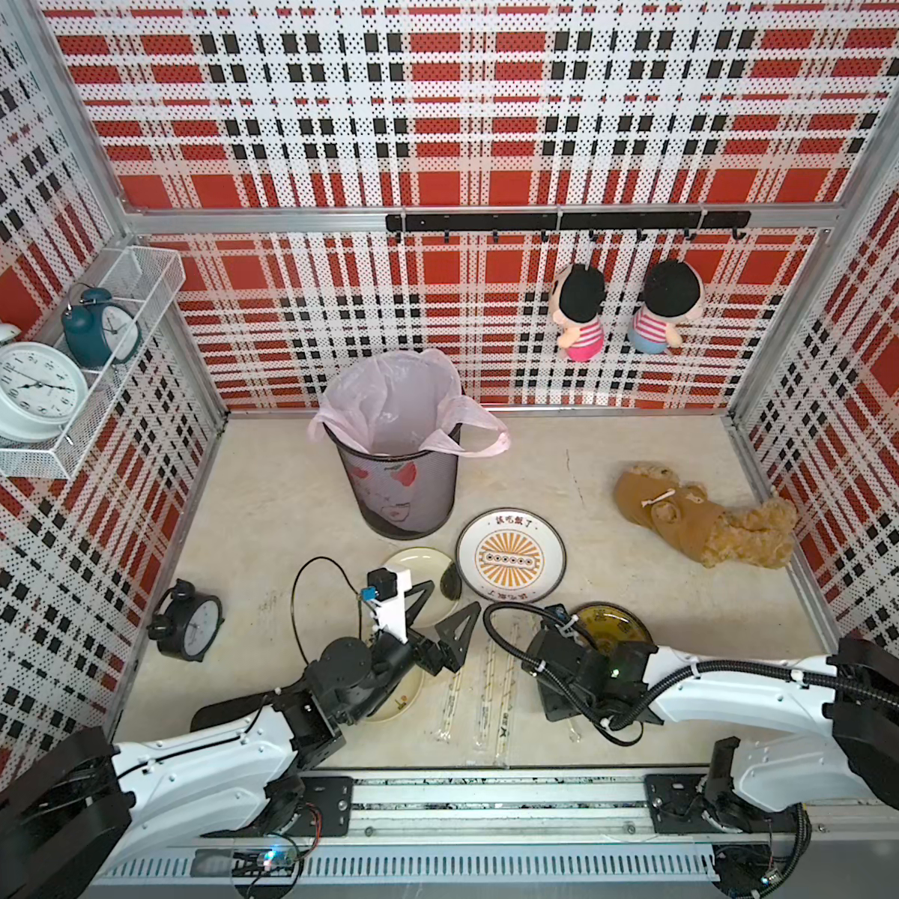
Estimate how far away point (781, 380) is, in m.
1.13
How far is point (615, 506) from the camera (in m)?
1.07
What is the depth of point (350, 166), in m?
0.86
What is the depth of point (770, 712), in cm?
48.5
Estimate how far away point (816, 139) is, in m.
0.84
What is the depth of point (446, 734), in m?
0.81
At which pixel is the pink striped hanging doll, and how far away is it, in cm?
(576, 305), 97.1 cm
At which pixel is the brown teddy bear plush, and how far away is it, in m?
(761, 533), 0.902 m
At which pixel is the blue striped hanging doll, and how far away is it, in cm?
(673, 291), 93.4 cm
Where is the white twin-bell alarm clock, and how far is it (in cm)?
(11, 389), 62.3 cm
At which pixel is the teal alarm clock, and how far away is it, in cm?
(99, 333), 72.4 cm
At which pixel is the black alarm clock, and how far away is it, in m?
(186, 624), 0.827 m
